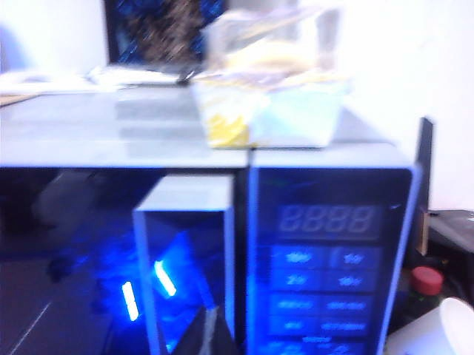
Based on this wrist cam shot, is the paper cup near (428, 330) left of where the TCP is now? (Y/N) N.
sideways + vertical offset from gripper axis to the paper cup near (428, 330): Right: 6.3 inches; down: 6.7 inches.
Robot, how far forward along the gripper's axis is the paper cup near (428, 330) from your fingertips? About 4.3 inches.
